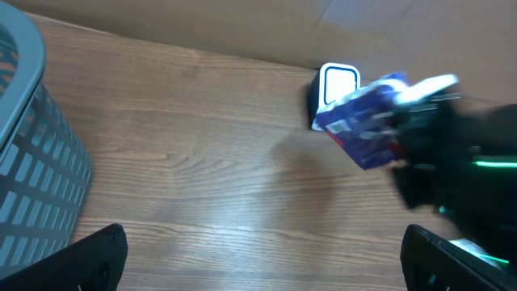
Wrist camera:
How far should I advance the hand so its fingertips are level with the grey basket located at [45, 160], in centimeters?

roughly 17.8 centimeters

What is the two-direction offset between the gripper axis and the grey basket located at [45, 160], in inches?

9.3 inches left and 2.7 inches down

